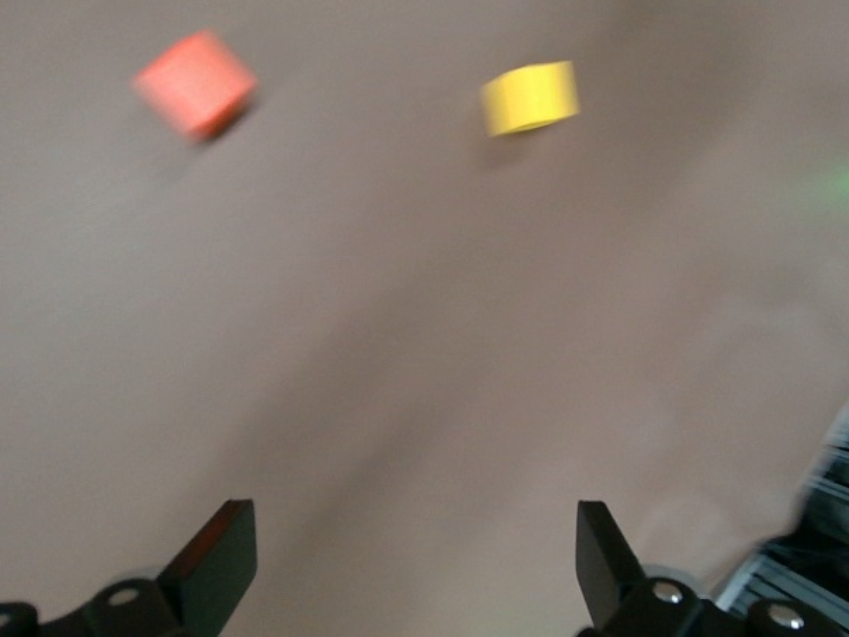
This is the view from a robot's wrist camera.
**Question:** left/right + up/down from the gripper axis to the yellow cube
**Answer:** right by 8.1 cm; up by 22.3 cm

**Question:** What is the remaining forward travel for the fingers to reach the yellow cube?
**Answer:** ~35.2 cm

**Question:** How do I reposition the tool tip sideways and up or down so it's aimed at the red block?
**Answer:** left by 17.5 cm; up by 20.1 cm

